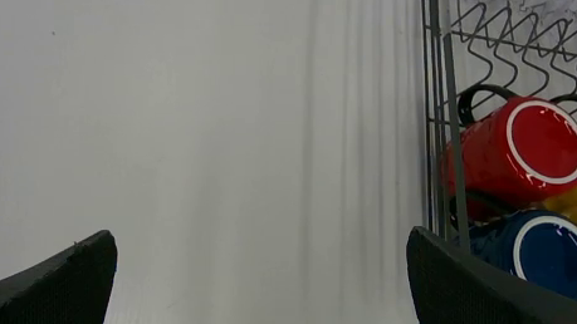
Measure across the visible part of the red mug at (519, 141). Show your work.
Real size ≈ 8.5 cm
Edge pixels: (502, 201), (532, 97)
Apparent size = √((532 - 502)² + (201 - 97)²) = 108 px
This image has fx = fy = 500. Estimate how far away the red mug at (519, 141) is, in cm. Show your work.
Distance from the camera = focal length × real size / apparent size = 500 × 8.5 / 108 = 39.4 cm
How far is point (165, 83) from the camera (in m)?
0.464
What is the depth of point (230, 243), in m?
0.424
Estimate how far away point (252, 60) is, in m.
0.487
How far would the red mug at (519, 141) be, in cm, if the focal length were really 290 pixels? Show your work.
Distance from the camera = focal length × real size / apparent size = 290 × 8.5 / 108 = 22.8 cm
